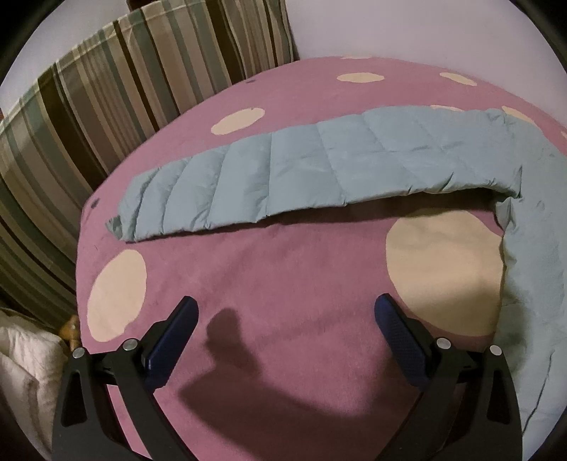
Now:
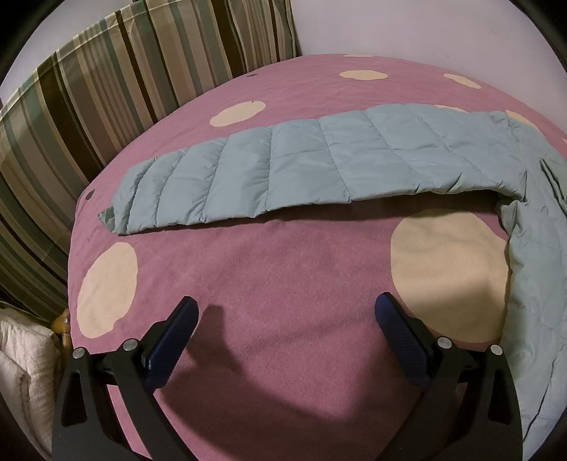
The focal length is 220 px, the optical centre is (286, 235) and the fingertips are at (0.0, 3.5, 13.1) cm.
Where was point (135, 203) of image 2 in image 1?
[141, 211]
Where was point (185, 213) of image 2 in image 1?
[190, 220]
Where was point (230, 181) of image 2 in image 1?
[232, 188]
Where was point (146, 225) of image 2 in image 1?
[153, 232]
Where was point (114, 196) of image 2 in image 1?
[120, 205]
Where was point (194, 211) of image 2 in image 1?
[199, 218]
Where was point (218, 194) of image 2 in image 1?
[221, 201]
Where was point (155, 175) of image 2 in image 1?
[159, 184]
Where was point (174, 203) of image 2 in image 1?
[180, 210]
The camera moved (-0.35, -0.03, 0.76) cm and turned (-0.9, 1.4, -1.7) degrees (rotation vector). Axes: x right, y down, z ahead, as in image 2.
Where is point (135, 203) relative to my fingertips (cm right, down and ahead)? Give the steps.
Match in image 1: (141, 211)
Lens distortion: too large to triangulate
Depth: about 17.5 cm
Right of the camera: about -14.6 cm
Down from the camera: about -3.1 cm
From the fingertips = (right, down, depth) - fingertips = (-14.6, -3.1, 17.5) - (0.0, 3.5, 13.1) = (-14.6, -6.6, 4.4) cm
Would the fingertips close on that exact spot? no
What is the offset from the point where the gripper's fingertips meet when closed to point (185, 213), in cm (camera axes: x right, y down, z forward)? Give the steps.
Match in image 1: (190, 220)
Lens distortion: small
With the camera's turn undone = (190, 220) rotated by (0.9, -1.4, 1.7) degrees = (184, 213)
Parallax in x = 184 - 185 = -1 px, too small to triangulate
Depth: about 15.3 cm
Right of the camera: about -7.6 cm
Down from the camera: about -1.6 cm
From the fingertips = (right, down, depth) - fingertips = (-7.6, -1.6, 15.3) - (0.0, 3.5, 13.1) = (-7.6, -5.1, 2.2) cm
Would the fingertips close on that exact spot? no
